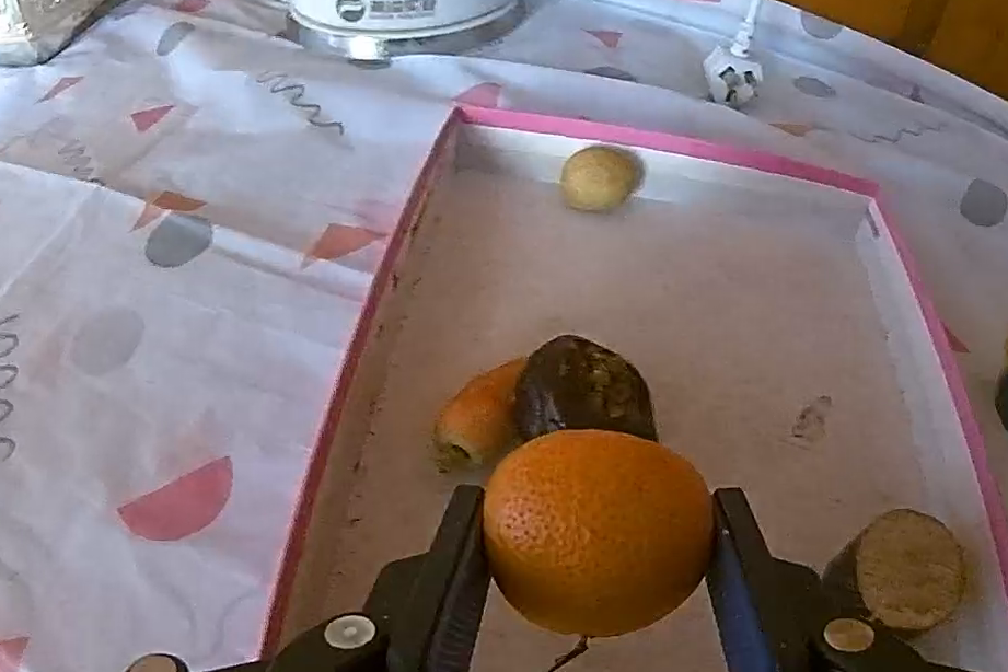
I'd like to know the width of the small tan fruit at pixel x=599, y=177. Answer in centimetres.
roughly 3.5 cm
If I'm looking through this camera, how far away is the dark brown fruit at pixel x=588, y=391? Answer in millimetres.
Looks like 170 mm.
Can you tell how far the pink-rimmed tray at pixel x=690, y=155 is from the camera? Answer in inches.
About 10.7 in.
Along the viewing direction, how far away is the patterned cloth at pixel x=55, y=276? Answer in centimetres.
The camera is 20.6 cm from the patterned cloth at pixel x=55, y=276.
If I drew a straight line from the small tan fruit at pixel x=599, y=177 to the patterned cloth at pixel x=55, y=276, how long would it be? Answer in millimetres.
Just about 228 mm.
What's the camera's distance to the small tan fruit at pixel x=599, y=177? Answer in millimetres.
Depth: 256 mm.
